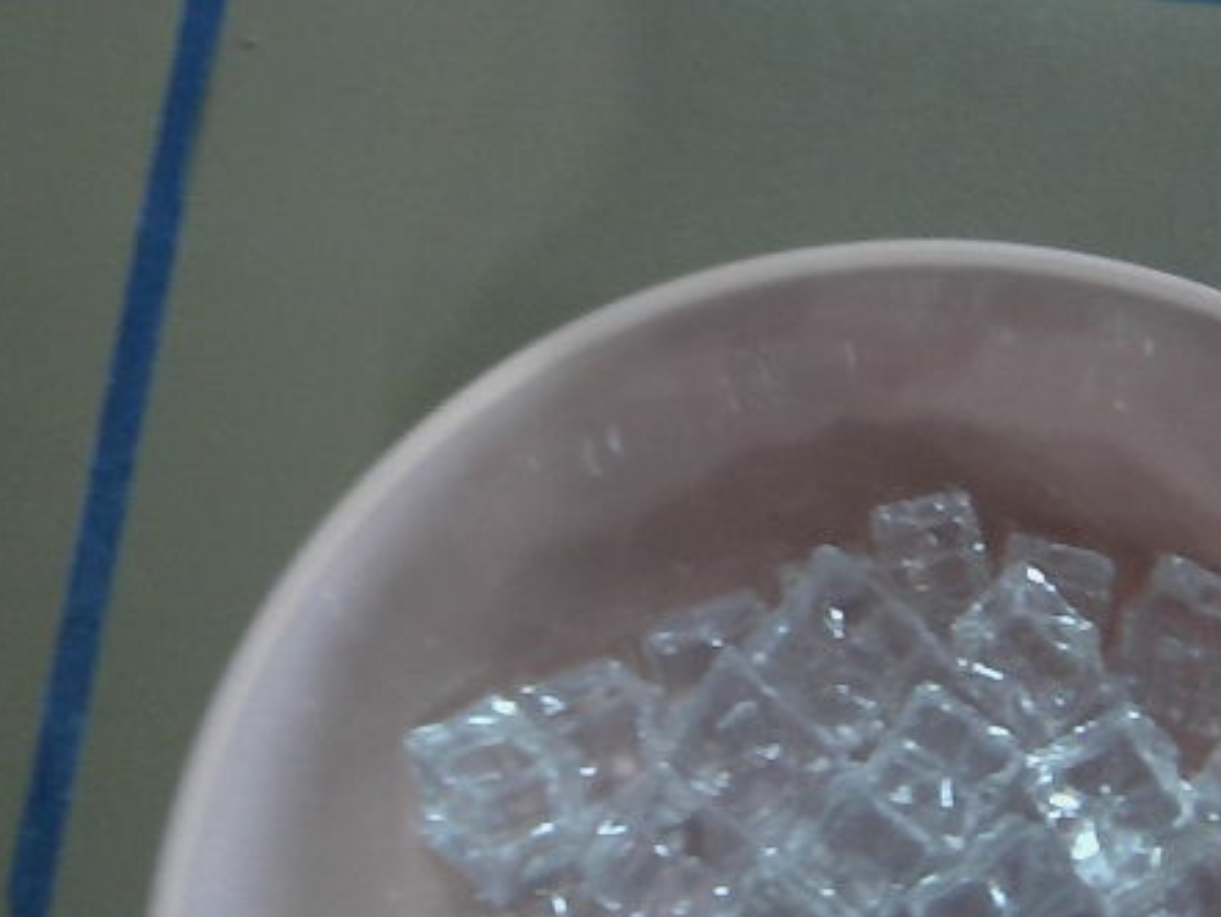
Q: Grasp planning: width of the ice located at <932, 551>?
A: 19mm.
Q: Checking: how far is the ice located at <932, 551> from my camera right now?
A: 225mm.
